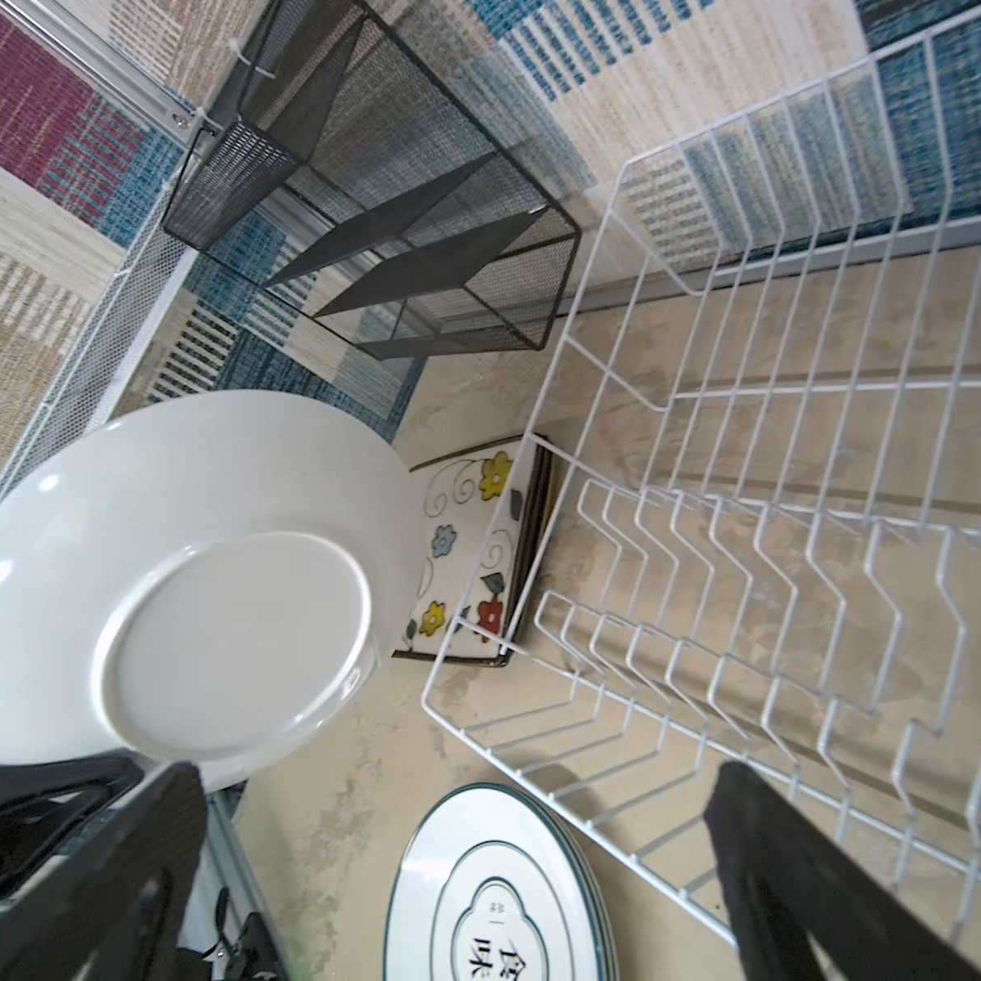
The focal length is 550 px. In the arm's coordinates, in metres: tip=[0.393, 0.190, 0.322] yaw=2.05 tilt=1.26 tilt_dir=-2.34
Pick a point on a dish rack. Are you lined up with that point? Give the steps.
Dish rack: at (894, 560)
Going straight down, the gripper lands at: (909, 901)
Offset right in the picture ~ 0.059 m (measured in the arm's xy plane; from this camera angle, the point appears left of the landing spot)
Offset up in the picture ~ 0.152 m
Picture right, in the arm's axes = (cos(yaw), sin(yaw)) = (cos(2.05), sin(2.05)) = (-0.461, 0.887)
Picture up, in the arm's axes = (-sin(yaw), cos(yaw)) = (-0.887, -0.461)
Move = offset right * picture right + offset up * picture up = 0.059 * (-0.461, 0.887) + 0.152 * (-0.887, -0.461) = (-0.162, -0.018) m
Target = tip + move = (0.393, 0.190) + (-0.162, -0.018) = (0.231, 0.172) m
Distance to move = sqrt((-0.162)**2 + (-0.018)**2) = 0.163 m
Lined up (within 0.02 m)? 0.163 >= 0.02, so no
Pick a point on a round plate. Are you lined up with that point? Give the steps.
Round plate: at (496, 904)
Going straight down, the gripper lands at: (909, 901)
Offset right in the picture ~ -0.261 m
Offset up in the picture ~ 0.006 m
Picture right, in the arm's axes = (cos(yaw), sin(yaw)) = (cos(2.05), sin(2.05)) = (-0.461, 0.887)
Picture up, in the arm's axes = (-sin(yaw), cos(yaw)) = (-0.887, -0.461)
Move = offset right * picture right + offset up * picture up = -0.261 * (-0.461, 0.887) + 0.006 * (-0.887, -0.461) = (0.115, -0.234) m
Target = tip + move = (0.393, 0.190) + (0.115, -0.234) = (0.508, -0.044) m
Distance to move = sqrt(0.115**2 + (-0.234)**2) = 0.261 m
Lined up (within 0.02 m)? 0.261 >= 0.02, so no
